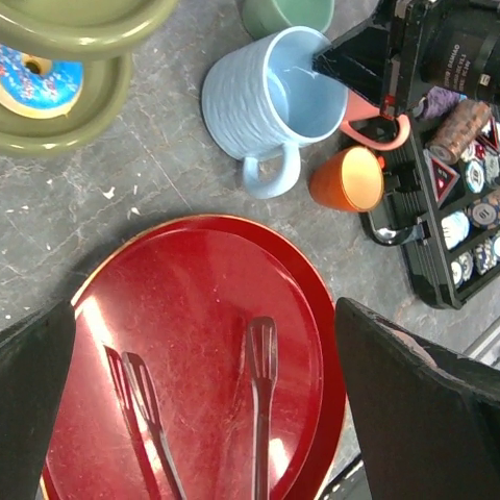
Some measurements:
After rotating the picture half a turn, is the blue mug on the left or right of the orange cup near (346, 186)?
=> Right.
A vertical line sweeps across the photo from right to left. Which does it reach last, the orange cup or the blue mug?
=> The blue mug.
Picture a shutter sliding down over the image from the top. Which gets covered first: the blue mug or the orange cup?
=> The blue mug.
